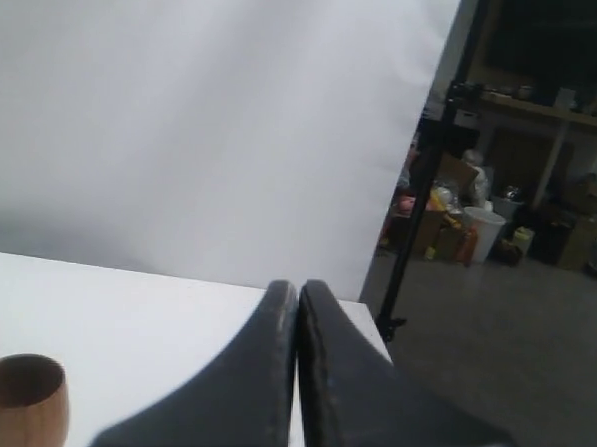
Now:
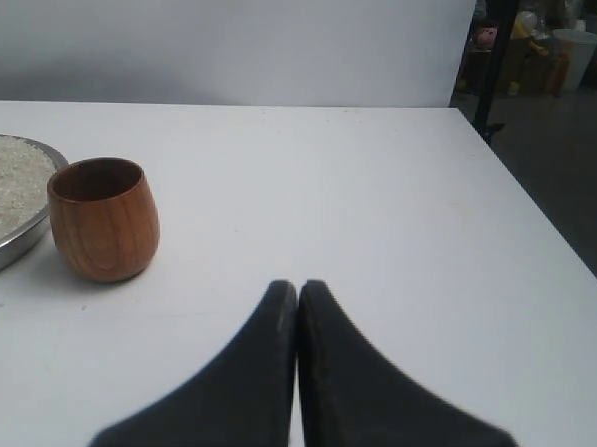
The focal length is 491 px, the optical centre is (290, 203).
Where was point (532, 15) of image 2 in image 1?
[448, 192]
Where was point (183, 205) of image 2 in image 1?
[96, 392]
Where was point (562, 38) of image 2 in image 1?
[472, 215]
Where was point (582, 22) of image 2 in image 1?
[490, 203]
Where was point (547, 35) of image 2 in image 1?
[459, 211]
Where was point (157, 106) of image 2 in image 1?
[91, 270]
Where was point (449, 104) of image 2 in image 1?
[359, 297]
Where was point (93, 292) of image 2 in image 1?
out of view
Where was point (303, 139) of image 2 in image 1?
[224, 323]
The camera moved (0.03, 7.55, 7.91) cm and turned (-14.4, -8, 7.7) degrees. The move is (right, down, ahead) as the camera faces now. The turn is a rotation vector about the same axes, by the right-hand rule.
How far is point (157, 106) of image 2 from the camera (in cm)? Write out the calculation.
In image 1: (91, 270)
Lens distortion: small
Without the rotation = (91, 270) rotated by (14.4, 8, -7.7) degrees = (170, 166)
Shift in y = 166 - 106 = 60 px
Pixels from centre = 166 - 203 = -37 px
Depth = (focal length * move down - pixels from centre * move ahead) / shift = (491 * 7.55 - (-37) * 7.91) / 60 = (3707.05 - (-292.67)) / 60 = 3999.72 / 60 = 66.7 cm
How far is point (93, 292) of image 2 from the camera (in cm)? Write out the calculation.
In image 1: out of view, so can't triangulate
Estimated depth ≈ 37.2 cm
